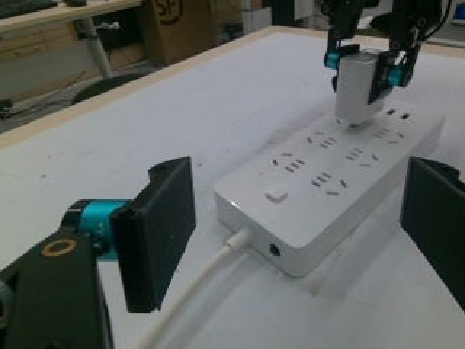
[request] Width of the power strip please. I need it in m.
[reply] 0.09
